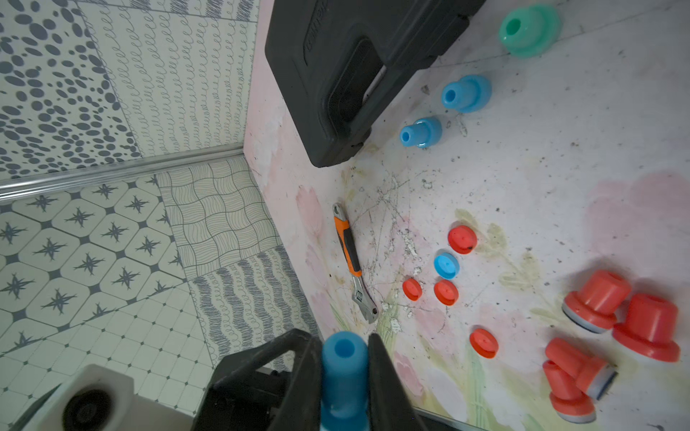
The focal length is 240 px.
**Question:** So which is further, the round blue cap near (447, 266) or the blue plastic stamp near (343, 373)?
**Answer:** round blue cap

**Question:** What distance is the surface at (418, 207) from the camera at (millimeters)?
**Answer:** 280

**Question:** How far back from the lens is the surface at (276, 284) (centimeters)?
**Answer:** 71.2

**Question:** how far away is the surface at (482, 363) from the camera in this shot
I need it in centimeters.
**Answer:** 26.7

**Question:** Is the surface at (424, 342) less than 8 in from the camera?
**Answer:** No

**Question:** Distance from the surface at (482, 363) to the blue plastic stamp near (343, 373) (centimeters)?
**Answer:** 27.0

